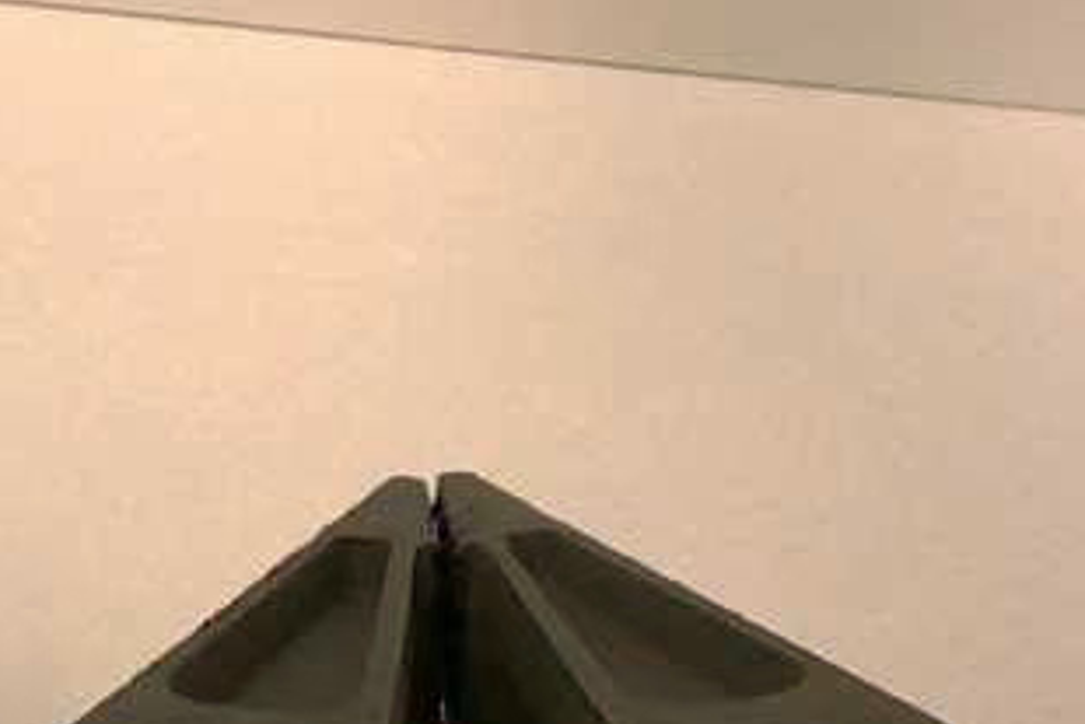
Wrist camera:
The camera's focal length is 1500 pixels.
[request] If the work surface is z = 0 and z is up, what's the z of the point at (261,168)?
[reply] about 0.0 centimetres
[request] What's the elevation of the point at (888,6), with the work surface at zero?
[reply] about 4.6 centimetres
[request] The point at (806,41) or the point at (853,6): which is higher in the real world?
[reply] the point at (853,6)
